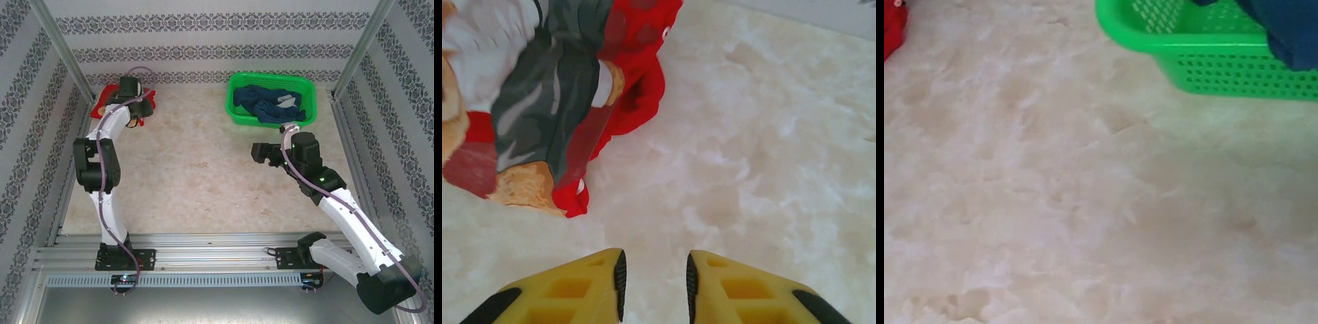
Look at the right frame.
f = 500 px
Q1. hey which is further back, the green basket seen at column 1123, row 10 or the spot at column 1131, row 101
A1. spot at column 1131, row 101

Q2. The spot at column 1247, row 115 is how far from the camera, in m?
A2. 0.395

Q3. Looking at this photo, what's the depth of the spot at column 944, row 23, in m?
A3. 0.618

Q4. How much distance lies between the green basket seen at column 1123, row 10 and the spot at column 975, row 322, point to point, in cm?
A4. 26.1

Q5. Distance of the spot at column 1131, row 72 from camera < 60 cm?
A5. Yes

